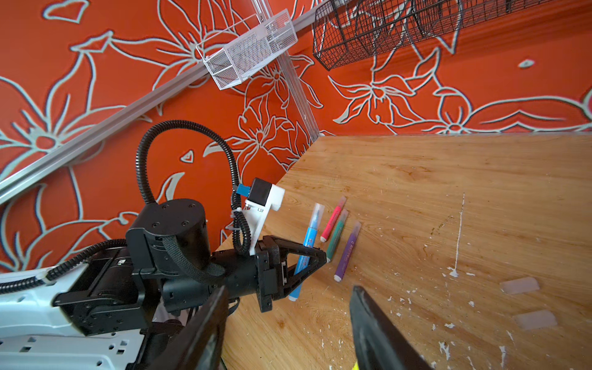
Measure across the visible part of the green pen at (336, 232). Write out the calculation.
Actual size ≈ 13.3 cm
Edge pixels: (327, 262), (345, 209)
Size in pixels = √((345 − 327)² + (262 − 209)²) = 56 px
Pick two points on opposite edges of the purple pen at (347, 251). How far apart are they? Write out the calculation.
Actual size ≈ 13.8 cm
Edge pixels: (336, 281), (359, 221)
Size in pixels = √((359 − 336)² + (281 − 221)²) = 64 px
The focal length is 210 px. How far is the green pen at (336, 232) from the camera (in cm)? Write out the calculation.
Distance from the camera = focal length × actual size ÷ size in pixels = 210 × 13.3 ÷ 56 = 49.9 cm
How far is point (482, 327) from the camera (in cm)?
27.6
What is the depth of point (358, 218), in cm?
49.9
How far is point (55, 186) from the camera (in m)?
0.455
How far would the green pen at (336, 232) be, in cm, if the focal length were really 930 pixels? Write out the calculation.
Distance from the camera = focal length × actual size ÷ size in pixels = 930 × 13.3 ÷ 56 = 220.9 cm
